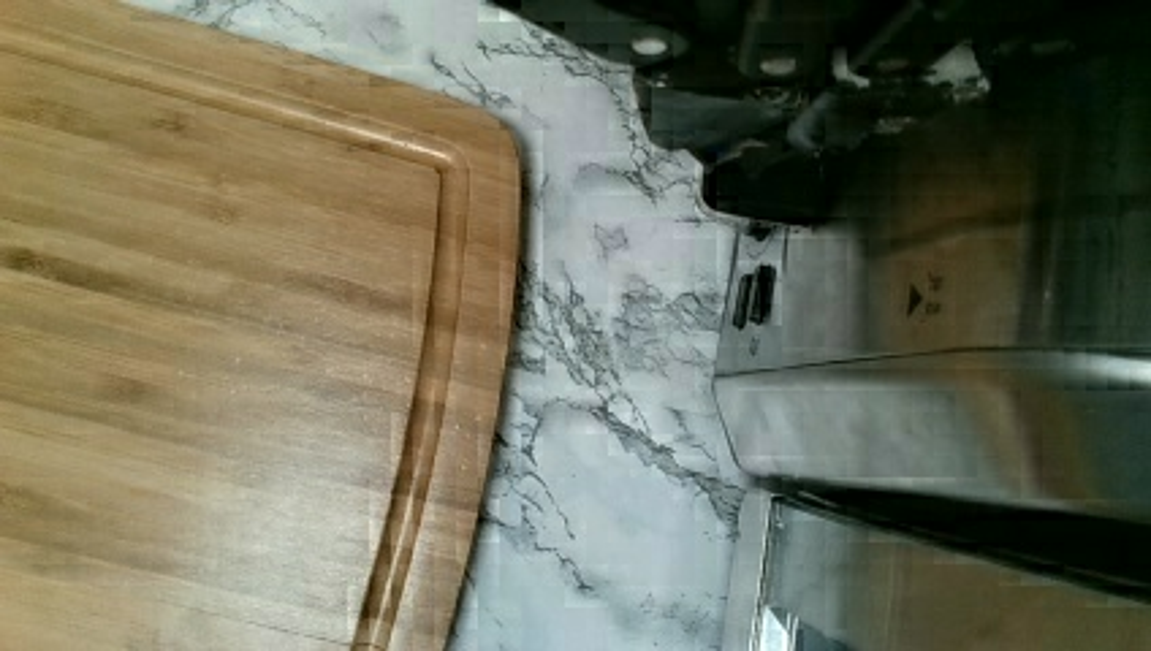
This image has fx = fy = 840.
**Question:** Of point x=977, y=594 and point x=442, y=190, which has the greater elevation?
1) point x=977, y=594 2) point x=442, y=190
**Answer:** 1

